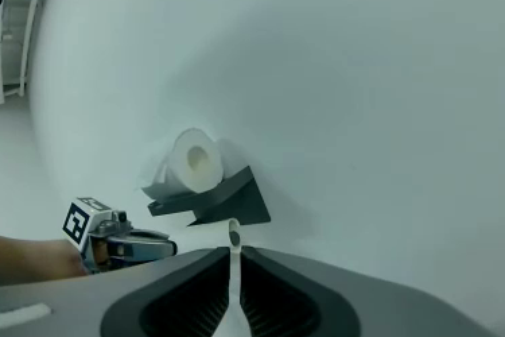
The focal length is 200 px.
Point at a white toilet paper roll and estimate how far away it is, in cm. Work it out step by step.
Pixel: (193, 167)
Edge pixels: (173, 198), (212, 140)
Apparent size = sqrt((212 - 173)^2 + (198 - 140)^2) = 70 px
Physical size ≈ 10.4 cm
Distance = focal length * physical size / apparent size = 200 * 10.4 / 70 = 29.7 cm
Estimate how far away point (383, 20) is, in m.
0.18
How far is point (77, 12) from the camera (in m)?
0.55
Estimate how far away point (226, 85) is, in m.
0.30
